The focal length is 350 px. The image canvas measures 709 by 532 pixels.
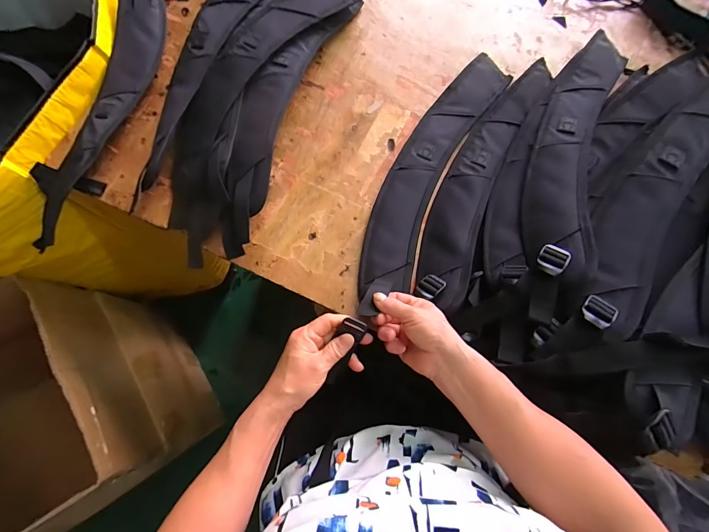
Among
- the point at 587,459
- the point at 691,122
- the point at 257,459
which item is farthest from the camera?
the point at 691,122

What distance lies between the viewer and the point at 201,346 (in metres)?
1.107

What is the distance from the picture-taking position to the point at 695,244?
377 mm

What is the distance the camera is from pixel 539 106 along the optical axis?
1.706 feet

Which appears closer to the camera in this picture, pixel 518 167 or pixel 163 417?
pixel 518 167

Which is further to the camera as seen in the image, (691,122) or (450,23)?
(450,23)

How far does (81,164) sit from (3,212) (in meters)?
0.144

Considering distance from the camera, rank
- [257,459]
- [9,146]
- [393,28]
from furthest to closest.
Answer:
[393,28] > [9,146] > [257,459]

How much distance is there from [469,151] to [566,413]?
36.1cm

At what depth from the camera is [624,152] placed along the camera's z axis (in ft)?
1.439

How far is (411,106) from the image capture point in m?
0.552

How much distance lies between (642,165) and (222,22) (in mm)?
611

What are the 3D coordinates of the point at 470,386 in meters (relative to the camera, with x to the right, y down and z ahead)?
(0.114, 0.119, 0.345)

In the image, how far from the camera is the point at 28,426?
40.47 inches

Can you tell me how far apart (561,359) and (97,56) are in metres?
0.748

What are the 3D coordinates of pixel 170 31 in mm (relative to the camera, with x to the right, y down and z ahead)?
(-305, -389, 580)

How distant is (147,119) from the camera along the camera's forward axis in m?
0.535

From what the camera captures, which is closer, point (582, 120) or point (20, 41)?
point (582, 120)

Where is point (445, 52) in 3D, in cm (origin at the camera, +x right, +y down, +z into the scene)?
(15.1, -35.4, 57.9)

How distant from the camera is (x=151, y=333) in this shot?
881 millimetres

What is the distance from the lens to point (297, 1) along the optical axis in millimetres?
522

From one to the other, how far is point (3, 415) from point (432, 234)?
127.5 cm

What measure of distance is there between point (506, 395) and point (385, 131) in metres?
0.401
